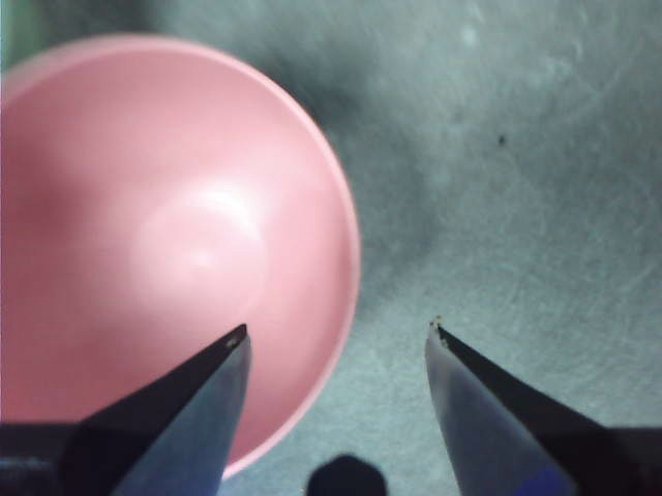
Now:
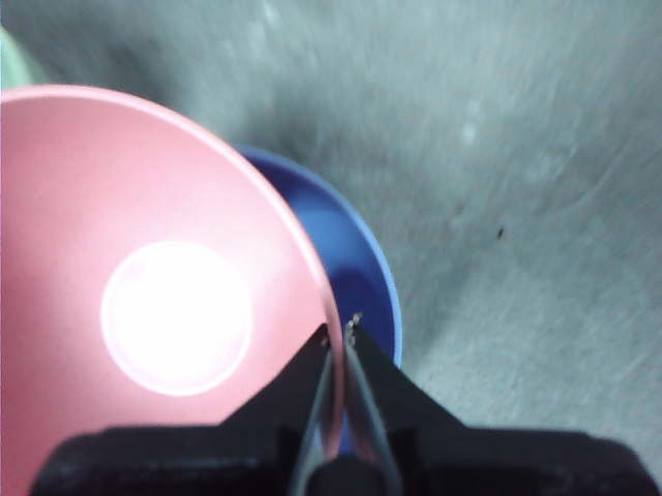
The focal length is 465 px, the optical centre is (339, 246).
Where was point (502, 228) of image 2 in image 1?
[503, 136]
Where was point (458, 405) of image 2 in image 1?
[457, 320]
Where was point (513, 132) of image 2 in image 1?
[515, 33]
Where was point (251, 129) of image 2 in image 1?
[239, 37]
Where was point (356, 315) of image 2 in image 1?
moved
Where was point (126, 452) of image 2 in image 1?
on the gripper
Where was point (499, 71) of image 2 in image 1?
out of view
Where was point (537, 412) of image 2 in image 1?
[539, 326]
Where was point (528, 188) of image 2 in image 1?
[531, 92]
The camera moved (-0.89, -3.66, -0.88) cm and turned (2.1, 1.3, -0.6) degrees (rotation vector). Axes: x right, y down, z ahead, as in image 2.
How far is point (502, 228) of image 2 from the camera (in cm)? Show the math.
Match in image 1: (503, 136)
Lens distortion: small
Corrected for the turn = (503, 136) rotated by (-2.1, -1.3, 0.6) degrees = (491, 156)
Shift in y = 156 - 228 = -72 px
Pixels from centre = 156 - 246 = -90 px
Depth = (focal length · move down - pixels from centre · move ahead) / shift = (465 · (-3.66) - (-90) · (-0.88)) / (-72) = (-1701.9 - 79.2) / (-72) = -1781.1 / (-72) = 24.7 cm
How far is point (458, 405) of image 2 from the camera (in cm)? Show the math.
Match in image 1: (457, 320)
Lens distortion: small
Corrected for the turn = (457, 320) rotated by (-2.1, -1.3, 0.6) degrees = (446, 338)
Shift in y = 338 - 405 = -67 px
Pixels from centre = 338 - 246 = 92 px
Depth = (focal length · move down - pixels from centre · move ahead) / shift = (465 · (-3.66) - 92 · (-0.88)) / (-67) = (-1701.9 - (-80.96)) / (-67) = -1620.94 / (-67) = 24.2 cm
